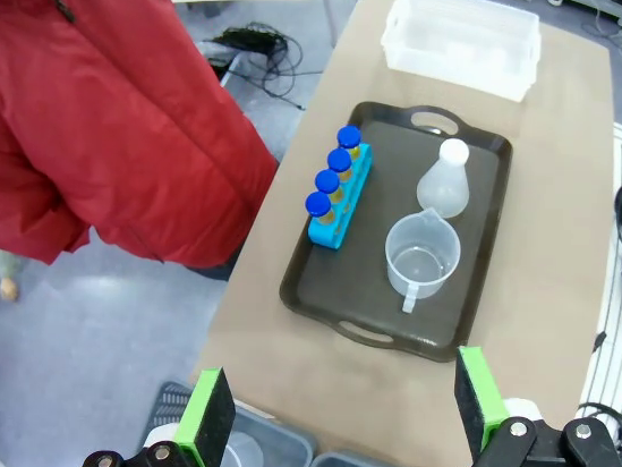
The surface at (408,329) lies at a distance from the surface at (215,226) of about 39.2 centimetres.
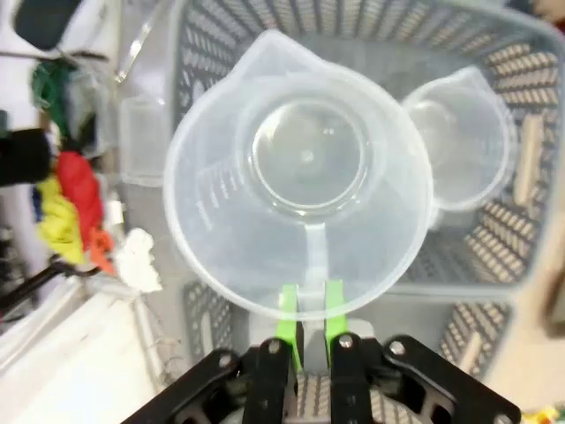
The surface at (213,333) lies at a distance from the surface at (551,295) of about 46.5 centimetres.
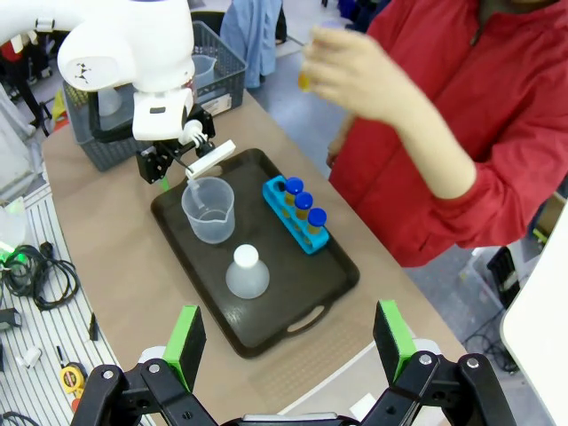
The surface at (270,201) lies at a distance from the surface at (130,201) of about 32.3 centimetres.
